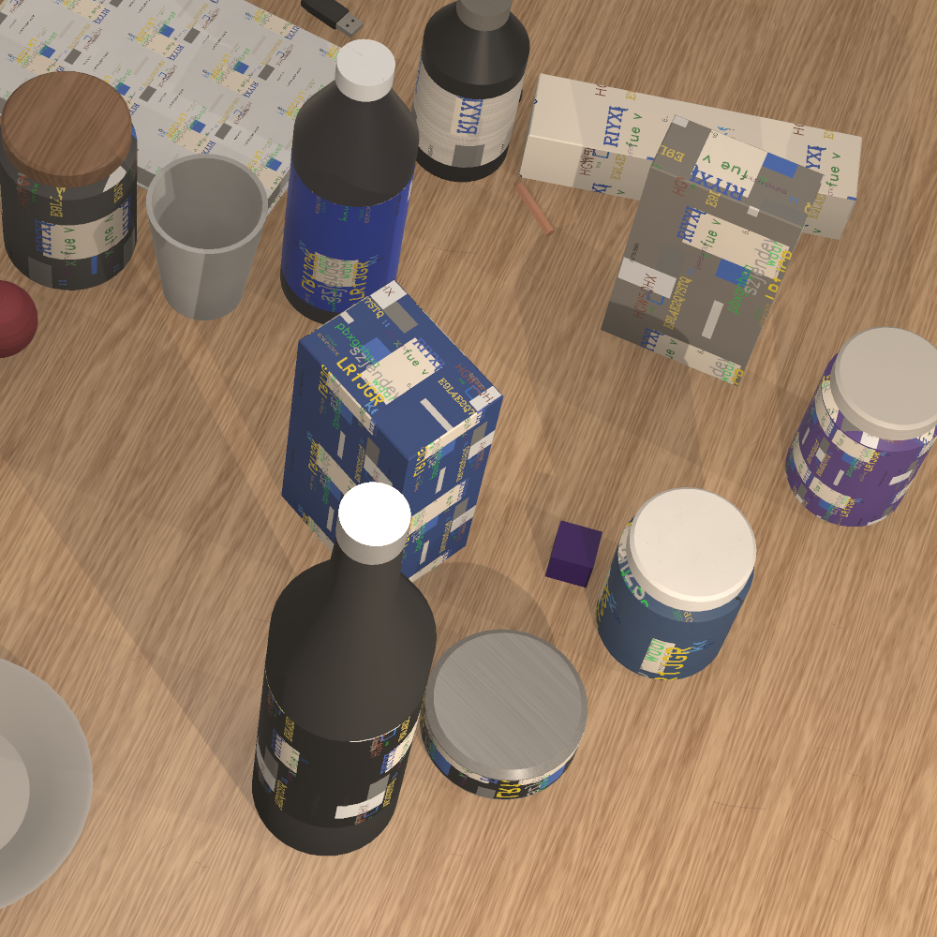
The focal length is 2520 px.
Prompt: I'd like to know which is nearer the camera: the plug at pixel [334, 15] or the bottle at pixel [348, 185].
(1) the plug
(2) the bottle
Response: (2) the bottle

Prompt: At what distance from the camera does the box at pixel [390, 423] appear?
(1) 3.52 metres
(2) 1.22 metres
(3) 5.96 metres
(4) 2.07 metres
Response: (2) 1.22 metres

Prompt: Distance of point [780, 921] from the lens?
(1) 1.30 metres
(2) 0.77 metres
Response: (1) 1.30 metres

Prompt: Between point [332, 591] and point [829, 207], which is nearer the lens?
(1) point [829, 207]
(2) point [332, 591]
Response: (2) point [332, 591]

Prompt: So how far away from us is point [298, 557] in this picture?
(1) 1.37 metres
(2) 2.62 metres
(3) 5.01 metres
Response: (1) 1.37 metres

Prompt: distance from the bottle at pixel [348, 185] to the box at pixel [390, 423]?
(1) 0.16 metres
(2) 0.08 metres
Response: (1) 0.16 metres

